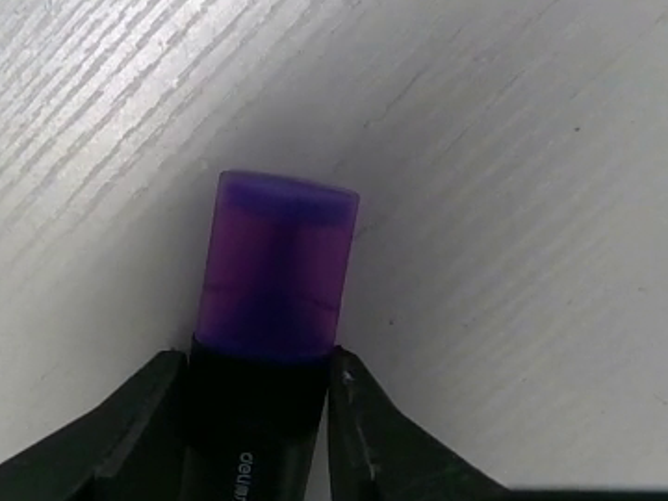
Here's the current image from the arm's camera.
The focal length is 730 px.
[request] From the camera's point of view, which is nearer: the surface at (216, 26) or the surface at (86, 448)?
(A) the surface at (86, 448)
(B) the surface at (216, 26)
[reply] (A) the surface at (86, 448)
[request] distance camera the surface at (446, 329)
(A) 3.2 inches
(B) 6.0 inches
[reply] (B) 6.0 inches
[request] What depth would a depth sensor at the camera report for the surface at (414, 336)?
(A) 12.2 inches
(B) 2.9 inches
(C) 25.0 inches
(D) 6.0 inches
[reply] (D) 6.0 inches
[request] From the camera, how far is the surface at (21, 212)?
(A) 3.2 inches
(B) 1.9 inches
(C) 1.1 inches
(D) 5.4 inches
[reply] (D) 5.4 inches
